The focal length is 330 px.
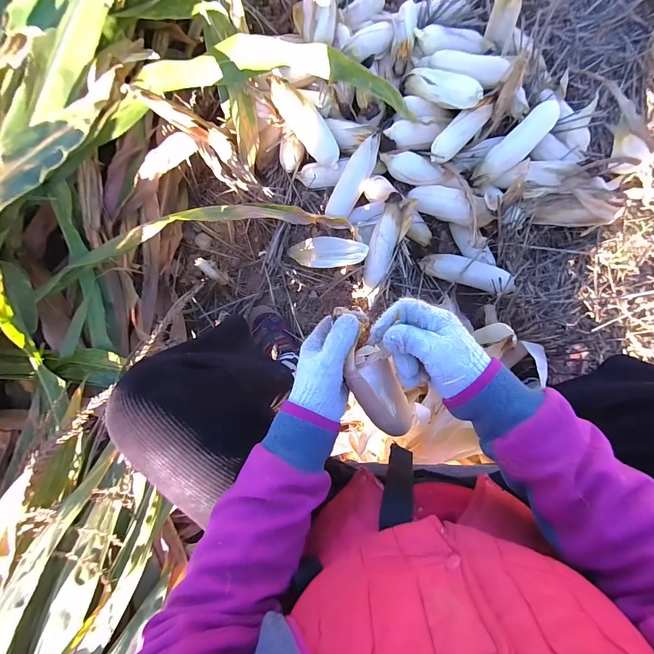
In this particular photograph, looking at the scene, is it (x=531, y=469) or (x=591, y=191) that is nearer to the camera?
(x=531, y=469)

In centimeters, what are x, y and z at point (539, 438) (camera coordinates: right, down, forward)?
(18.4, 9.7, 28.7)

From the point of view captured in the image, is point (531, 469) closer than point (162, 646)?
No

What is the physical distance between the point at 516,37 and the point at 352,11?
1.331 feet

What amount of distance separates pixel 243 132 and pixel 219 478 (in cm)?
75.5

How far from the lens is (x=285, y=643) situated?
20.7 cm

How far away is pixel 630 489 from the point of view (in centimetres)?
26.9

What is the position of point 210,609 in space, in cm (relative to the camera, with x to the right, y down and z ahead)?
(-9.4, 22.9, 26.7)

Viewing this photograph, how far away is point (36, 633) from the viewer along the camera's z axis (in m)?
0.540

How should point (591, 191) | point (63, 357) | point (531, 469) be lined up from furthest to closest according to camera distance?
point (591, 191), point (63, 357), point (531, 469)

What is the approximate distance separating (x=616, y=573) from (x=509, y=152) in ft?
2.589

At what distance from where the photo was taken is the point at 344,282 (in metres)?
0.776

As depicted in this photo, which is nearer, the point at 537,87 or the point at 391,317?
the point at 391,317

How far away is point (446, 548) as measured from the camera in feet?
0.829

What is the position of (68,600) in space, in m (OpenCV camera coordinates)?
(-0.427, 0.450, 0.545)

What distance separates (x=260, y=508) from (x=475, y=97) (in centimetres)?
88.9

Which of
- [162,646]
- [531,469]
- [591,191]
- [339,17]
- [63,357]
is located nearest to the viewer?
[162,646]

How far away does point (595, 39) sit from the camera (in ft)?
2.726

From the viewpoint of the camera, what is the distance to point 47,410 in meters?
0.614

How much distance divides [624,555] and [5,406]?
1024 millimetres

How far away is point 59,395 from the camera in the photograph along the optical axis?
616 mm

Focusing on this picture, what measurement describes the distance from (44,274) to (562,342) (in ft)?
3.618

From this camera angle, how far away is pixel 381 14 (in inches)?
32.36
